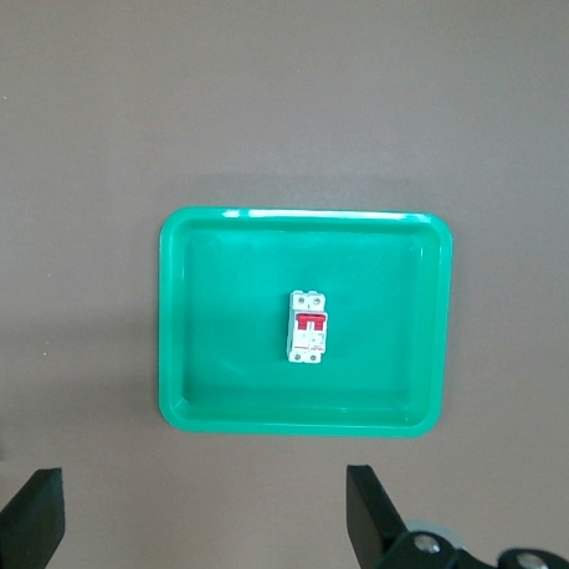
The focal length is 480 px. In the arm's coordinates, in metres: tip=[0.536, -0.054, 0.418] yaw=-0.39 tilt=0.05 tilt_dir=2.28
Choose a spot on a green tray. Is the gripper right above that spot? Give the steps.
Green tray: pixel (231, 266)
Spot straight below the gripper: (239, 316)
Offset right in the picture: about -0.007 m
Offset up in the picture: about 0.060 m
Picture right, in the arm's axes = (cos(yaw), sin(yaw)) = (cos(-0.39), sin(-0.39)) = (0.925, -0.380)
Picture up, in the arm's axes = (-sin(yaw), cos(yaw)) = (0.380, 0.925)
Move = offset right * picture right + offset up * picture up = -0.007 * (0.925, -0.380) + 0.060 * (0.380, 0.925) = (0.016, 0.058) m
Target = tip + move = (0.536, -0.054) + (0.016, 0.058) = (0.552, 0.004) m
Length of the move = sqrt(0.016^2 + 0.058^2) = 0.060 m
Lined up (within 0.02 m)? 0.060 >= 0.02, so no
